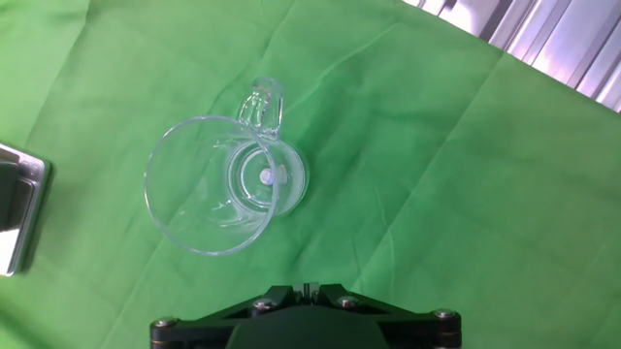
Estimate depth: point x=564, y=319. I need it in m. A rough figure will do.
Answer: 0.36 metres
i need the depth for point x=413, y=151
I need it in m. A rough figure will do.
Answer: 0.38 metres
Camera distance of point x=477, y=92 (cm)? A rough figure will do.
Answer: 37 centimetres
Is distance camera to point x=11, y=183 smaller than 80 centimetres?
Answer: yes
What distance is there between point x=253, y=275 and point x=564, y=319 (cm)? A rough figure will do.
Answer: 27 centimetres
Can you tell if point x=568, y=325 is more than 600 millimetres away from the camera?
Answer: no
